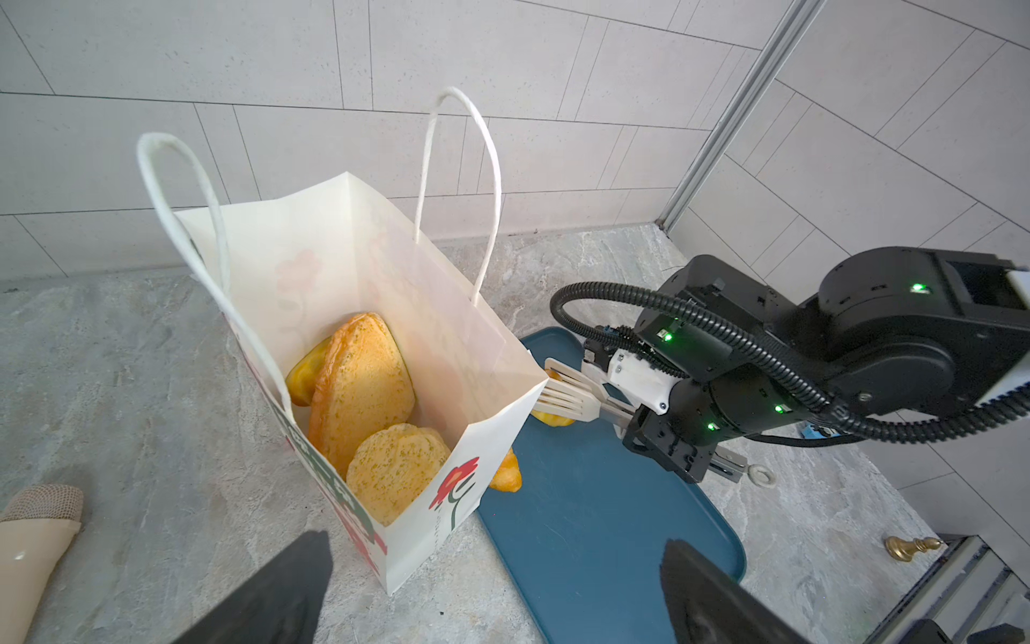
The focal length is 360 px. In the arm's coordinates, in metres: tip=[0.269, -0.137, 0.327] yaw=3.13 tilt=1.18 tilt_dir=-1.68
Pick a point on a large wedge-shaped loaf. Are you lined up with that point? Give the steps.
Large wedge-shaped loaf: pixel (362, 390)
Going straight down, the gripper lands at: (418, 635)
Gap right in the picture ≈ -0.078 m
Gap up in the picture ≈ 0.159 m
Picture right, in the arm's axes = (cos(yaw), sin(yaw)) = (cos(3.13), sin(3.13)) = (-1.000, 0.012)
Picture up, in the arm's axes = (-sin(yaw), cos(yaw)) = (-0.012, -1.000)
Move = gap right · picture right + gap up · picture up = -0.078 · (-1.000, 0.012) + 0.159 · (-0.012, -1.000) = (0.076, -0.160) m
Goal = tip + move = (0.269, -0.137) + (0.076, -0.160) = (0.345, -0.297) m
Length of the move = √(0.076² + (-0.160)²) = 0.177 m
Lined up (within 0.02 m)? 0.177 ≥ 0.02, so no
